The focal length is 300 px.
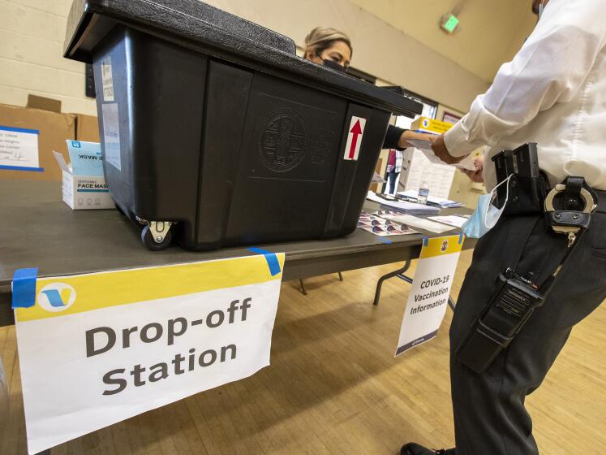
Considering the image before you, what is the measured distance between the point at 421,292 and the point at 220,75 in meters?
0.85

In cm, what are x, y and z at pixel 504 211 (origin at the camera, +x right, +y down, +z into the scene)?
(46, -4, 68)

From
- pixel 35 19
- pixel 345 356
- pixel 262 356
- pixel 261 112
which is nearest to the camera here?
pixel 261 112

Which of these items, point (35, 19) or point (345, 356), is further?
point (35, 19)

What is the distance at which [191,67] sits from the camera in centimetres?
43

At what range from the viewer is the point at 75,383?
43 centimetres

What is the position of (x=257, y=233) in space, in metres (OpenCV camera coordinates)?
(-0.09, 0.01, 0.59)

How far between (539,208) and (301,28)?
298 cm

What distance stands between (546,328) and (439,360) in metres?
1.00

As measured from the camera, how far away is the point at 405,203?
1397 mm

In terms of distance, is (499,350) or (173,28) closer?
(173,28)

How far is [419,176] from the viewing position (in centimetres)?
214

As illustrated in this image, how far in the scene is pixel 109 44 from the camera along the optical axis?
1.62 feet

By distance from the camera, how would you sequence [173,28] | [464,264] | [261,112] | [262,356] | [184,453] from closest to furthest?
[173,28]
[261,112]
[262,356]
[184,453]
[464,264]

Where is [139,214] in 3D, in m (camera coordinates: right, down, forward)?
(-0.25, -0.02, 0.46)

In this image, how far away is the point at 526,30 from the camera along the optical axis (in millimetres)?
5079

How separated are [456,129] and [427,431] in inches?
40.9

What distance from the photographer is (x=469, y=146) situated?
76 centimetres

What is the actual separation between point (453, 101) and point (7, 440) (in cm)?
577

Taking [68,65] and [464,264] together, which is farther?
[464,264]

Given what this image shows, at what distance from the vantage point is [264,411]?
3.48 feet

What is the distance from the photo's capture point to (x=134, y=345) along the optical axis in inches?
18.2

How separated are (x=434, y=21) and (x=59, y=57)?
4183 mm
